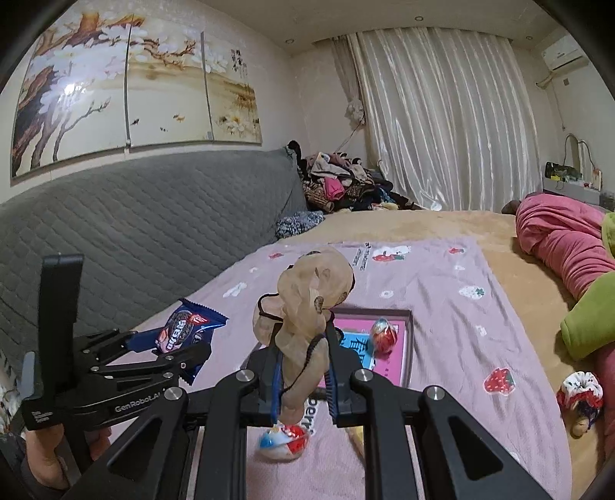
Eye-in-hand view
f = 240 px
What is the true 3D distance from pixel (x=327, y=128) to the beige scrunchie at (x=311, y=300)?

290cm

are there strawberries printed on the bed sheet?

yes, there are red strawberries printed on it.

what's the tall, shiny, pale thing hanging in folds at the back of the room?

that's a curtain.

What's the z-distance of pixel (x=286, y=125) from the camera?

212cm

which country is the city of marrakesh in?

morocco

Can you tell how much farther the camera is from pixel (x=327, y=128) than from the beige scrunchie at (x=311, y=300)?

235cm

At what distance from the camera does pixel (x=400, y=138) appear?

208cm

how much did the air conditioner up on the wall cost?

i can't tell its price from a photo.

